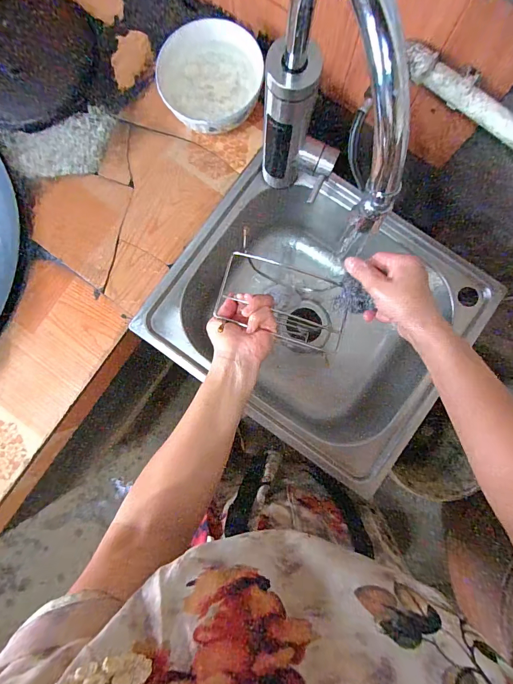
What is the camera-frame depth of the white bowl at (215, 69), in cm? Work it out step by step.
Edges: (209, 18), (209, 134)
True span across the view: about 17.5 cm
Apparent span = 134 - 18 = 116 px
Focal length: about 350 px
Depth = focal length * true span / apparent span = 350 * 17.5 / 116 = 52.8 cm
